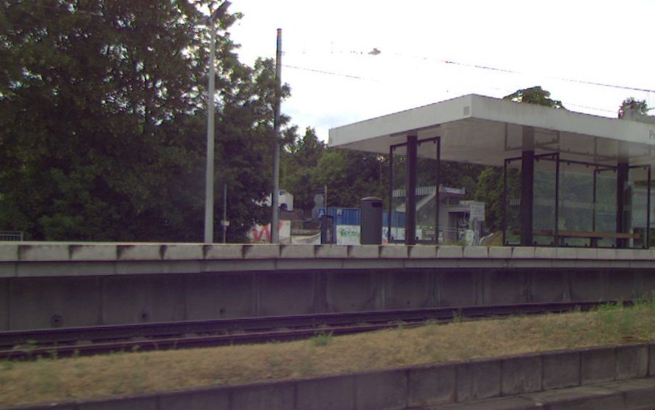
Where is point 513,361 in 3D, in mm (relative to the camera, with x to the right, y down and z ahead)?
(1597, 1294, 6113)

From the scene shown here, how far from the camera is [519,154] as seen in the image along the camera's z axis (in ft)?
57.2

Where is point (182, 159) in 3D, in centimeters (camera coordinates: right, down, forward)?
(-639, -194, 3116)

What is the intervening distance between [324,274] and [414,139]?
481 cm

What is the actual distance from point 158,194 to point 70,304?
22.1m

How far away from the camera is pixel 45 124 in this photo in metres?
34.3

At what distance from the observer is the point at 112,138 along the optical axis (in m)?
31.1

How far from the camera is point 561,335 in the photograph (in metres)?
6.81

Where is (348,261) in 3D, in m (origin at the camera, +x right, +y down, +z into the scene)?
(0.33, 0.86, 11.19)

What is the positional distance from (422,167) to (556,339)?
2740 inches

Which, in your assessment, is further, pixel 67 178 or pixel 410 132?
pixel 67 178

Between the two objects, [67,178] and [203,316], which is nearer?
[203,316]

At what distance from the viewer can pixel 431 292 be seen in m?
12.9

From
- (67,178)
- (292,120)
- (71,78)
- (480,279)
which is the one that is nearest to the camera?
(480,279)

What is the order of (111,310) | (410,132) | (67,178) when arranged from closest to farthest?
(111,310), (410,132), (67,178)

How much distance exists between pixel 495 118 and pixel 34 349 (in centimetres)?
975

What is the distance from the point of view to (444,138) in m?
16.5

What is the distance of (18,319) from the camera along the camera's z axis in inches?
357

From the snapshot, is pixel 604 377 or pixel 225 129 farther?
pixel 225 129

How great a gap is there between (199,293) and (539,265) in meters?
7.39

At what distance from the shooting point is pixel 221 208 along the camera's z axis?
3028cm

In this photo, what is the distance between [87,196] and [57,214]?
1433mm

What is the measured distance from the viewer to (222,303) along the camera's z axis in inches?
417
